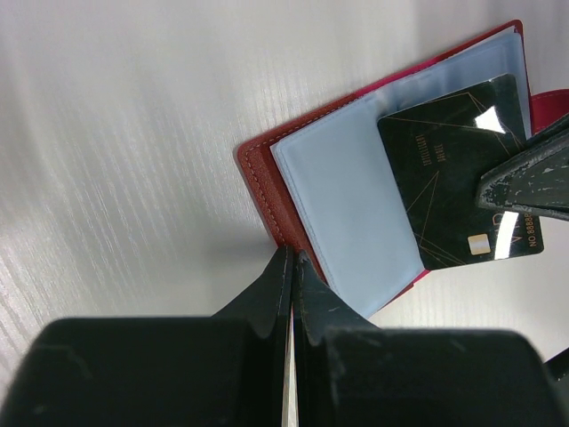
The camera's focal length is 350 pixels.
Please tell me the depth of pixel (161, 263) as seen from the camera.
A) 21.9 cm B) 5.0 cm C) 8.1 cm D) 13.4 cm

D

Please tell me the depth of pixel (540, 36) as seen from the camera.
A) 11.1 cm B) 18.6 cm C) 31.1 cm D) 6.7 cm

B

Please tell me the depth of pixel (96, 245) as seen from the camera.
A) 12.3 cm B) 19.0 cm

A

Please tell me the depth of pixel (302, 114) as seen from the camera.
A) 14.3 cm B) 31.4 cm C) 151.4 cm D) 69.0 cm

A

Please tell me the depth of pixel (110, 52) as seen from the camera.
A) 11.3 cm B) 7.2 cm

A

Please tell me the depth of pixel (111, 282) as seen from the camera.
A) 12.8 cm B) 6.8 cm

A

